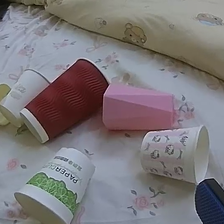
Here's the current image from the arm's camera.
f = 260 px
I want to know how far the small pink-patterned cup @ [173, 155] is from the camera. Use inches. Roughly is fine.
11 inches, roughly.

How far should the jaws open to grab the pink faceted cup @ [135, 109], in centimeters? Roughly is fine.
About 6 centimeters.

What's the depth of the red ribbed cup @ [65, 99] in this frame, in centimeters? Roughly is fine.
Its depth is about 37 centimeters.

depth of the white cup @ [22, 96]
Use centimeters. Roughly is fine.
39 centimeters from the camera.

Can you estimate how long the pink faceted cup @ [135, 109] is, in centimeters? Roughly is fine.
My estimate is 10 centimeters.

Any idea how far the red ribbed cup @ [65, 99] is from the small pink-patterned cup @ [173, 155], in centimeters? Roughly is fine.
It's about 17 centimeters.

